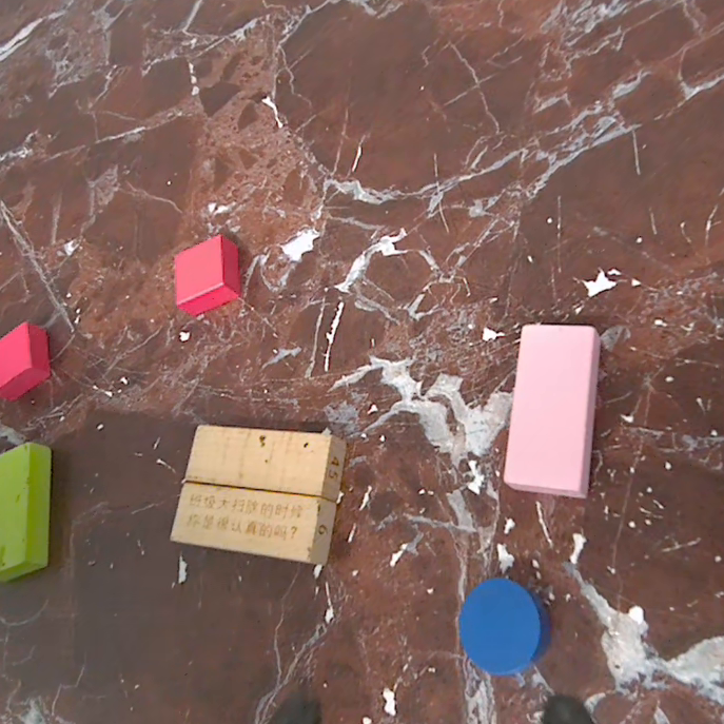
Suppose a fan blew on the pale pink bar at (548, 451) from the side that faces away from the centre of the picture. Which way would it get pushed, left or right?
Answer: left
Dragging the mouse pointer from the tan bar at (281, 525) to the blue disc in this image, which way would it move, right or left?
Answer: right
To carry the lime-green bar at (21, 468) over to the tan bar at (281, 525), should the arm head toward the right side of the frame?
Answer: yes
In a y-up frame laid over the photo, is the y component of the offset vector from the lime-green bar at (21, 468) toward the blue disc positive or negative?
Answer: negative
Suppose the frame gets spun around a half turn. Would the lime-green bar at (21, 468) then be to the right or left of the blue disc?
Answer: right
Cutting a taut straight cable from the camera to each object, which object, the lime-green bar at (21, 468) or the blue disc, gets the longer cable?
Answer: the lime-green bar
